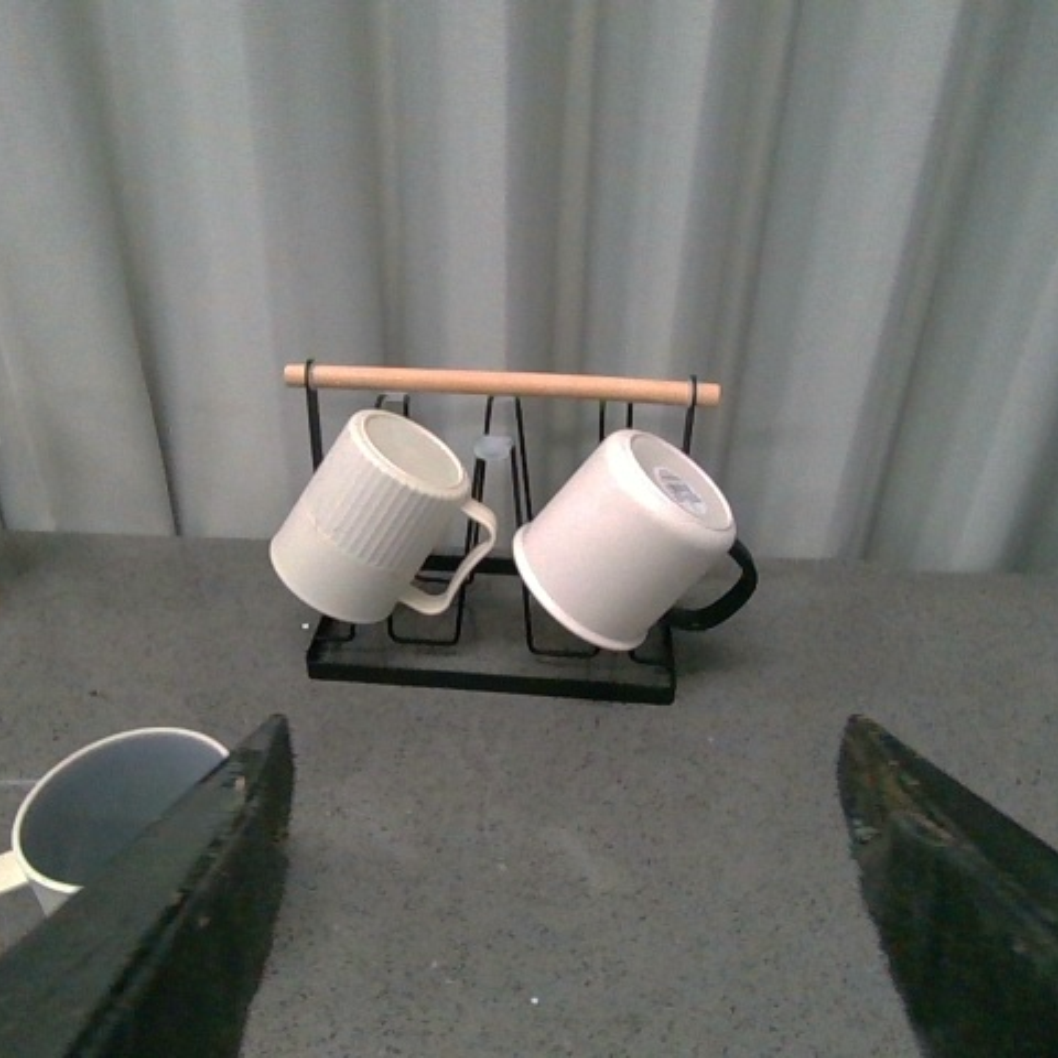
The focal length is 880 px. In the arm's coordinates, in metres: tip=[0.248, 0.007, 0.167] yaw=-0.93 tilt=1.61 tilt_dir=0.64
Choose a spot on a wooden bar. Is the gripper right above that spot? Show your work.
Wooden bar: pixel (499, 382)
Going straight down, the gripper lands: below the picture
Error right in the picture ≈ 0.001 m
Error up in the picture ≈ 0.411 m
Picture right, in the arm's axes = (cos(yaw), sin(yaw)) = (cos(-0.93), sin(-0.93)) = (0.598, -0.802)
Picture up, in the arm's axes = (-sin(yaw), cos(yaw)) = (0.802, 0.598)
Move = error right × picture right + error up × picture up = 0.001 × (0.598, -0.802) + 0.411 × (0.802, 0.598) = (0.330, 0.245) m
New position = tip + move = (0.248, 0.007) + (0.330, 0.245) = (0.578, 0.252) m
Length of the move = √(0.330² + 0.245²) = 0.411 m
Lined up (within 0.02 m)? 0.411 ≥ 0.02, so no
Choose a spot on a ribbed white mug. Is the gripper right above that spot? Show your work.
Ribbed white mug: pixel (371, 516)
Going straight down, the gripper lands: below the picture
Error right in the picture ≈ -0.068 m
Error up in the picture ≈ 0.332 m
Picture right, in the arm's axes = (cos(yaw), sin(yaw)) = (cos(-0.93), sin(-0.93)) = (0.598, -0.802)
Picture up, in the arm's axes = (-sin(yaw), cos(yaw)) = (0.802, 0.598)
Move = error right × picture right + error up × picture up = -0.068 × (0.598, -0.802) + 0.332 × (0.802, 0.598) = (0.226, 0.253) m
New position = tip + move = (0.248, 0.007) + (0.226, 0.253) = (0.474, 0.260) m
Length of the move = √(0.226² + 0.253²) = 0.339 m
Lined up (within 0.02 m)? 0.339 ≥ 0.02, so no
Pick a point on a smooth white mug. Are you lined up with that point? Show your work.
Smooth white mug: pixel (620, 541)
Going straight down, the gripper lands: below the picture
Error right in the picture ≈ 0.058 m
Error up in the picture ≈ 0.311 m
Picture right, in the arm's axes = (cos(yaw), sin(yaw)) = (cos(-0.93), sin(-0.93)) = (0.598, -0.802)
Picture up, in the arm's axes = (-sin(yaw), cos(yaw)) = (0.802, 0.598)
Move = error right × picture right + error up × picture up = 0.058 × (0.598, -0.802) + 0.311 × (0.802, 0.598) = (0.284, 0.139) m
New position = tip + move = (0.248, 0.007) + (0.284, 0.139) = (0.532, 0.146) m
Length of the move = √(0.284² + 0.139²) = 0.316 m
Lined up (within 0.02 m)? 0.316 ≥ 0.02, so no
